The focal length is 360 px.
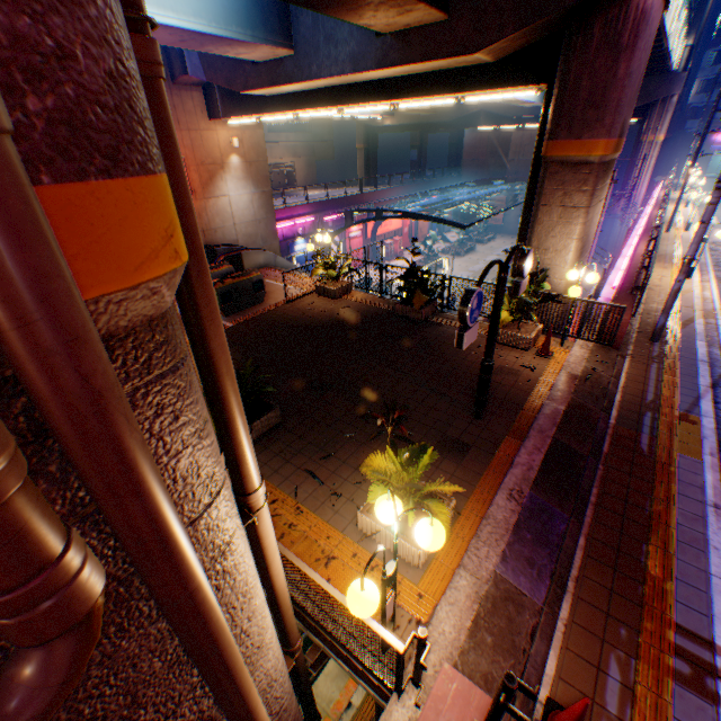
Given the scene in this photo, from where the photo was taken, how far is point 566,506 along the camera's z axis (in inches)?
228

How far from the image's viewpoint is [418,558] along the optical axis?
187 inches

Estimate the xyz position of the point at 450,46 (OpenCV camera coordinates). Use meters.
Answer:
(2.28, -7.98, 9.16)

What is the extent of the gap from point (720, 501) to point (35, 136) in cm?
882

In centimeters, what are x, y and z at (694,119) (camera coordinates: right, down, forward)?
(4737, -3411, 5112)

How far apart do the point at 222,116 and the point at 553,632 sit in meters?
21.3

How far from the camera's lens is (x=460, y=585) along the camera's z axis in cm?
466

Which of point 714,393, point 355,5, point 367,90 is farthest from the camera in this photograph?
point 367,90

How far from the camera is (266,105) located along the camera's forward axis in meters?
15.2

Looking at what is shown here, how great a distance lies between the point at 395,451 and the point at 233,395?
10.4 ft

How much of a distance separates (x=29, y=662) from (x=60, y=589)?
298 millimetres

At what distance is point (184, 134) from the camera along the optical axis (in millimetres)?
16875

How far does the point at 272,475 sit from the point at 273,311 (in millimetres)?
7615

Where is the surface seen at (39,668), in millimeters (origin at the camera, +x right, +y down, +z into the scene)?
(-960, 923, 1080)

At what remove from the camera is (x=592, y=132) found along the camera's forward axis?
8.63m

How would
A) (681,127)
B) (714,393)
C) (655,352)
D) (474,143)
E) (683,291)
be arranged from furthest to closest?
(681,127) > (474,143) > (683,291) > (655,352) > (714,393)

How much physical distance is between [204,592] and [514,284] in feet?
23.1

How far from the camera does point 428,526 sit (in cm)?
324

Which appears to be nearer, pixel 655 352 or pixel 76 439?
pixel 76 439

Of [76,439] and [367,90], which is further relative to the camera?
[367,90]

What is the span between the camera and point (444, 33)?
359 inches

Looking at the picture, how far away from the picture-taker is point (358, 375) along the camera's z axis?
9086 millimetres

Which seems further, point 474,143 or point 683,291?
point 474,143
